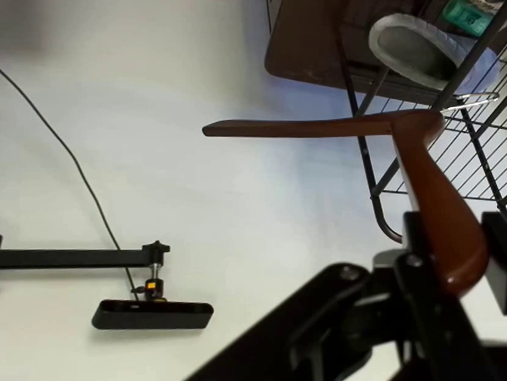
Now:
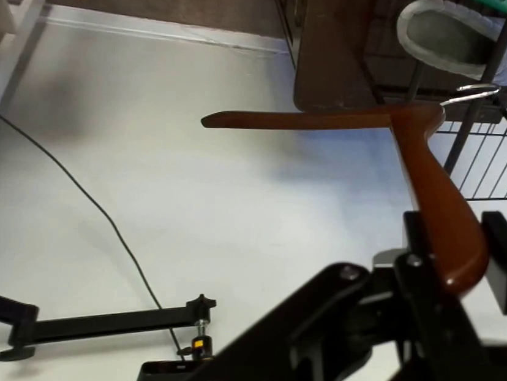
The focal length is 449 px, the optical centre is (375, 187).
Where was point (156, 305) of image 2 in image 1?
[112, 241]
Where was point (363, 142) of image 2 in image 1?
[328, 98]
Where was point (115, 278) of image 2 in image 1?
[74, 210]
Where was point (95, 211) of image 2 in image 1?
[55, 139]
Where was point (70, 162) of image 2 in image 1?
[28, 83]
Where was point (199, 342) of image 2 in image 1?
[152, 284]
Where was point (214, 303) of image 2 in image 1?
[168, 248]
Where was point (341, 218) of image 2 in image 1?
[296, 175]
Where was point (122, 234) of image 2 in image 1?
[82, 166]
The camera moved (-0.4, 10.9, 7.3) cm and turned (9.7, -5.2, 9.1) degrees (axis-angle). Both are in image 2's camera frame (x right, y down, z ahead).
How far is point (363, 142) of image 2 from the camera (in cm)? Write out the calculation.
In image 1: (328, 98)
Lens distortion: small
Without the rotation = (328, 98) rotated by (-9.7, 5.2, -9.1) degrees = (362, 180)
Shift in y = 180 - 142 = 38 px
Pixels from centre = 180 - 187 = -7 px
Depth = (focal length * move down - pixels from centre * move ahead) / shift = (449 * 10.9 - (-7) * 7.3) / 38 = (4894.1 - (-51.1)) / 38 = 4945.2 / 38 = 130.1 cm
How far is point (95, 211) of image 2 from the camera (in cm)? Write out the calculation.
In image 1: (55, 139)
Lens distortion: small
Without the rotation = (55, 139) rotated by (-9.7, 5.2, -9.1) degrees = (114, 261)
Shift in y = 261 - 211 = 50 px
Pixels from centre = 261 - 187 = 74 px
Depth = (focal length * move down - pixels from centre * move ahead) / shift = (449 * 10.9 - 74 * 7.3) / 50 = (4894.1 - 540.2) / 50 = 4353.9 / 50 = 87.1 cm
